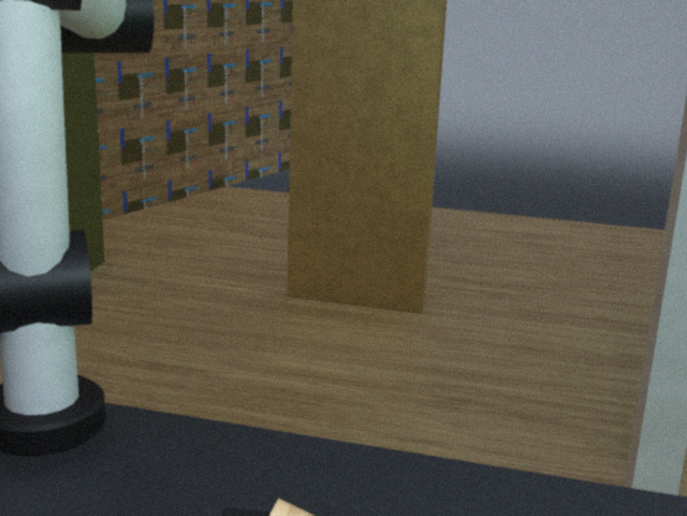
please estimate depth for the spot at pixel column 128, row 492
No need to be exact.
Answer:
Roughly 86 centimetres from the viewpoint.
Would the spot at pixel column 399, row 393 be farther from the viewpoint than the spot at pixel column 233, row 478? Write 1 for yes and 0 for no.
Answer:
1
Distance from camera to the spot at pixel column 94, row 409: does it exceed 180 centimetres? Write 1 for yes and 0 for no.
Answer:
0
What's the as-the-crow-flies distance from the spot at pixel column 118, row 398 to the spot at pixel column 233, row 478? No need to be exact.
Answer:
Close to 203 centimetres.
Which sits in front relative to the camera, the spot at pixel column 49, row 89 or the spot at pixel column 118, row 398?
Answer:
I'd say the spot at pixel column 49, row 89.
